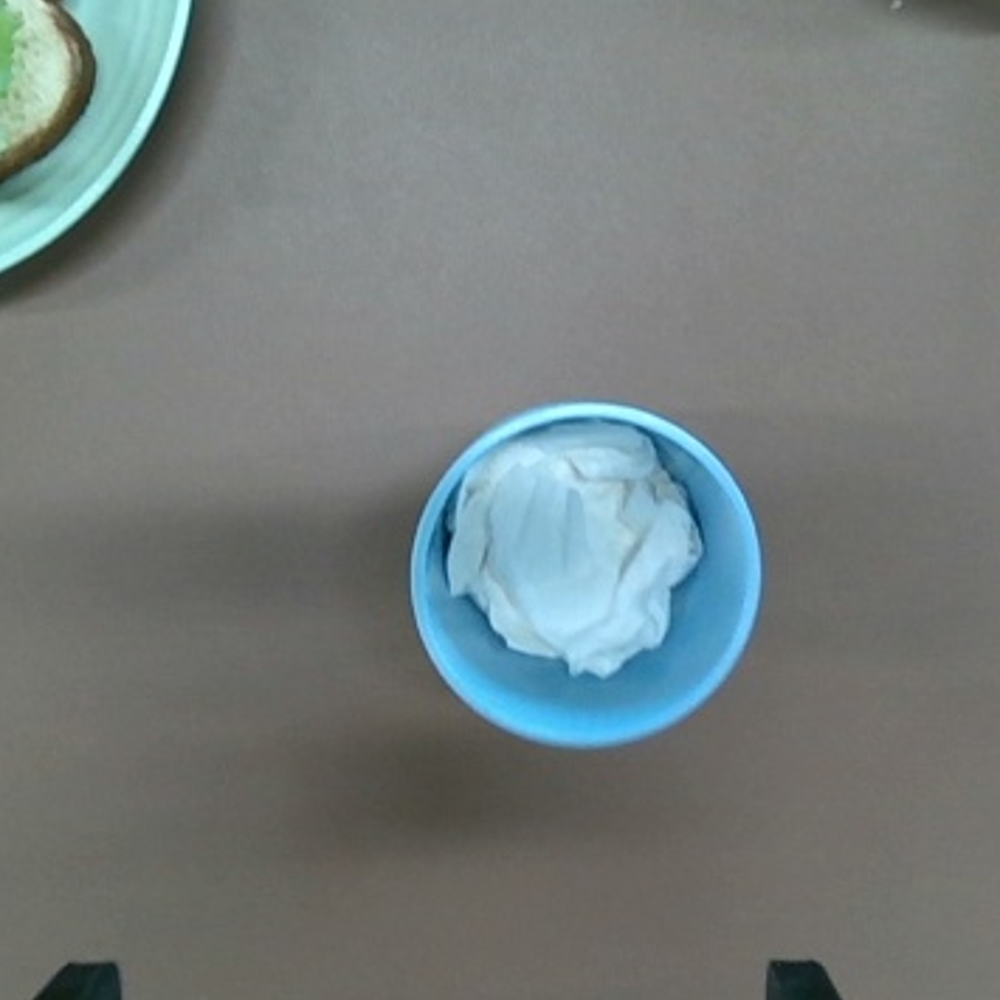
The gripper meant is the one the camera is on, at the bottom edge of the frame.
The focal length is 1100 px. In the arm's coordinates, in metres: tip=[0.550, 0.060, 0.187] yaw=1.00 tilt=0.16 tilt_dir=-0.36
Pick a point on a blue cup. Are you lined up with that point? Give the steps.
Blue cup: at (528, 694)
Where the gripper would land: (462, 621)
Gap right in the picture ≈ 0.018 m
Gap up in the picture ≈ 0.002 m
Picture right, in the arm's axes = (cos(yaw), sin(yaw)) = (cos(1.00), sin(1.00)) = (0.540, 0.841)
Picture up, in the arm's axes = (-sin(yaw), cos(yaw)) = (-0.841, 0.540)
Move = gap right · picture right + gap up · picture up = 0.018 · (0.540, 0.841) + 0.002 · (-0.841, 0.540) = (0.008, 0.016) m
Target = tip + move = (0.550, 0.060) + (0.008, 0.016) = (0.558, 0.076) m
Length of the move = √(0.008² + 0.016²) = 0.018 m
Lined up (within 0.02 m)? 0.018 < 0.02, so yes
